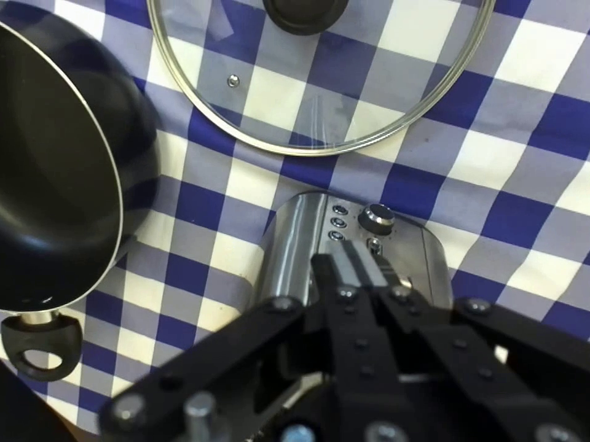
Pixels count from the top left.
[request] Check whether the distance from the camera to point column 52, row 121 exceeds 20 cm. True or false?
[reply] True.
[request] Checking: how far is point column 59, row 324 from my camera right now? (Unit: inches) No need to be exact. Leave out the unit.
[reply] 15
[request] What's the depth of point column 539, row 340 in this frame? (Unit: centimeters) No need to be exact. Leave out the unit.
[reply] 11
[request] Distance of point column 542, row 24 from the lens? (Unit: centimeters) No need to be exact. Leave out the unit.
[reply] 33
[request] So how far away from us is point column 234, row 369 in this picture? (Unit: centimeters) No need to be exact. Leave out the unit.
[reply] 9
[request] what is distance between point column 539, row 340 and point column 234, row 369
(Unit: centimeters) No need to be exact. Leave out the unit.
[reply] 7
